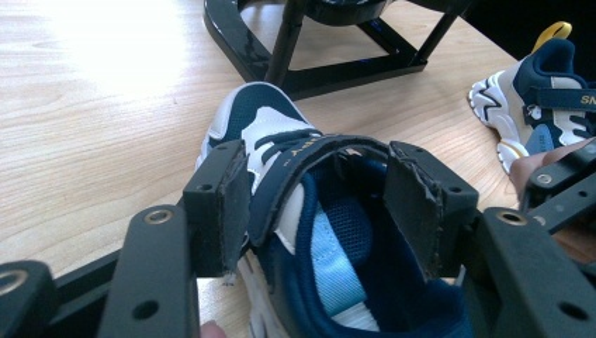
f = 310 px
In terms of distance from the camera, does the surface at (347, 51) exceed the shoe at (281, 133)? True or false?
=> true
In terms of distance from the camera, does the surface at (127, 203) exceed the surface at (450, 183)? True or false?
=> true
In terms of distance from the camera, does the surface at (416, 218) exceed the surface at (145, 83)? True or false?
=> false
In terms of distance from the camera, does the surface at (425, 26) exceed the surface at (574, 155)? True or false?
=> true
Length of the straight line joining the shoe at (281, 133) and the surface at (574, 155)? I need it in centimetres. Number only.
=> 14.6
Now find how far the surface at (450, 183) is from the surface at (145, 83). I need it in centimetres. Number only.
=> 25.2
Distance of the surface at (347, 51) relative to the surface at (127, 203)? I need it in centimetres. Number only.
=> 31.5
